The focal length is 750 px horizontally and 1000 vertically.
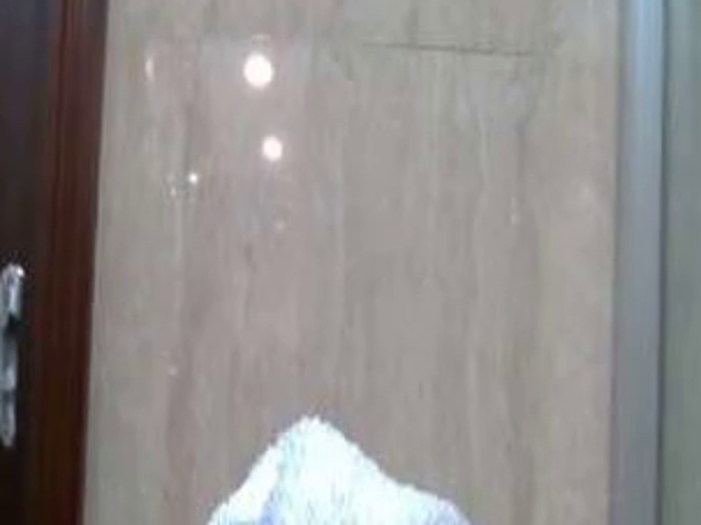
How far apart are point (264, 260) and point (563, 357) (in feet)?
0.99

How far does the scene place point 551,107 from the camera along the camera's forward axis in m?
0.78

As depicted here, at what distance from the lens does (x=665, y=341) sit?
0.72 meters

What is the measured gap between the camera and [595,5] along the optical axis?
2.620 ft

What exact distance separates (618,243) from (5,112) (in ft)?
2.21

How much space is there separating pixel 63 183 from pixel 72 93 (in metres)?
0.07

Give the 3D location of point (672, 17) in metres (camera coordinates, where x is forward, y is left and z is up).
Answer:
(0.765, -0.306, 0.174)

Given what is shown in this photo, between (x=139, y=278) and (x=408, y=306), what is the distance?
267 mm

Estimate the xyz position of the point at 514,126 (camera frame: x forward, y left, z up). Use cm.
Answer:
(77.7, -16.1, 10.0)

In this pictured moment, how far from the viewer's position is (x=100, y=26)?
0.73 m

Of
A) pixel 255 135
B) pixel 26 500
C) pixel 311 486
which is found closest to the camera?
pixel 311 486

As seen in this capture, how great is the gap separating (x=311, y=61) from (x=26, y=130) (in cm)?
33.9

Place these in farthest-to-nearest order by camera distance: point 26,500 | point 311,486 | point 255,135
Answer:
point 255,135 → point 26,500 → point 311,486

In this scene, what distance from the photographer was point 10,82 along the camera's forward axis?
0.84 metres

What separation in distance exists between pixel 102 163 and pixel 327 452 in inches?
23.70

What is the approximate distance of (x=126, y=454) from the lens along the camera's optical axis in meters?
0.70

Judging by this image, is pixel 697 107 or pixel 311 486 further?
pixel 697 107

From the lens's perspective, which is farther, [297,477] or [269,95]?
[269,95]

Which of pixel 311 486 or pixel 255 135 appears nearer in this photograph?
pixel 311 486

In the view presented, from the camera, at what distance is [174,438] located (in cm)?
70.9

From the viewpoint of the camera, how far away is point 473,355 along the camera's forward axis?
0.74 metres

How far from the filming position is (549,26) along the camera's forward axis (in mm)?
792

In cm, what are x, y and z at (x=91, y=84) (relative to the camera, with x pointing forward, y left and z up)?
(72.5, 25.7, 13.1)
